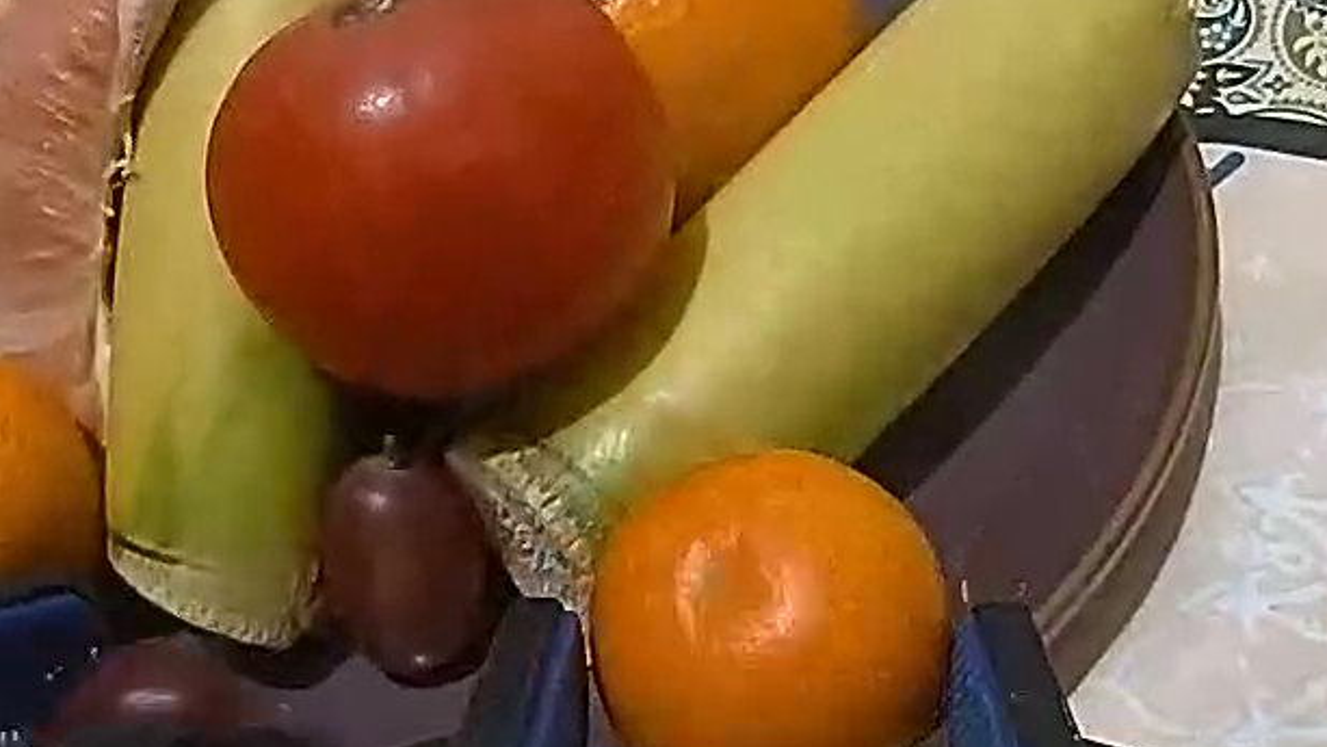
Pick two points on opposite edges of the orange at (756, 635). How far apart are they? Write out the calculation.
True span ≈ 3.2 cm
Endpoints: (613, 720), (922, 537)
Span in pixels = √((922 − 613)² + (720 − 537)²) = 359 px
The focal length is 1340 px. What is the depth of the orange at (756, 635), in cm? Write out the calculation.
Depth = focal length × true span / span in pixels = 1340 × 3.2 / 359 = 11.9 cm
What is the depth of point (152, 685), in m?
0.138
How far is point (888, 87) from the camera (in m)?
0.162
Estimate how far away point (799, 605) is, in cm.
11.3
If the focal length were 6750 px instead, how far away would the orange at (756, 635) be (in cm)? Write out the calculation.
Depth = focal length × true span / span in pixels = 6750 × 3.2 / 359 = 60.2 cm
